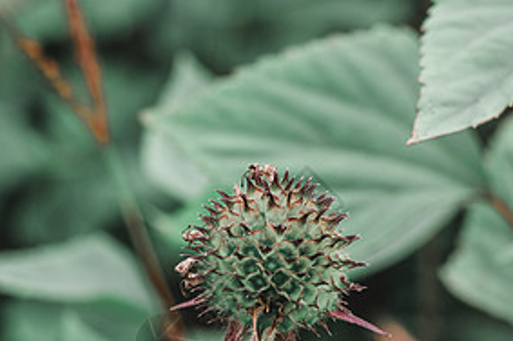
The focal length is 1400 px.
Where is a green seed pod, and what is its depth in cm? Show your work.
Pixel: (269, 258)
Opposite edges: (176, 307), (356, 236)
Apparent size = sqrt((356 - 176)**2 + (307 - 236)**2) = 193 px
Actual size ~ 2.5 cm
Distance = focal length * actual size / apparent size = 1400 * 2.5 / 193 = 18.1 cm
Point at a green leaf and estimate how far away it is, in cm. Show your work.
Pixel: (336, 136)
Opposite edges: (158, 111), (477, 184)
Apparent size = sqrt((477 - 158)**2 + (184 - 111)**2) = 327 px
Actual size ~ 5.2 cm
Distance = focal length * actual size / apparent size = 1400 * 5.2 / 327 = 22.3 cm
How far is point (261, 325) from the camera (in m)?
0.178
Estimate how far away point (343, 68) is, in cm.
22.3
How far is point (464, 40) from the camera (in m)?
0.183
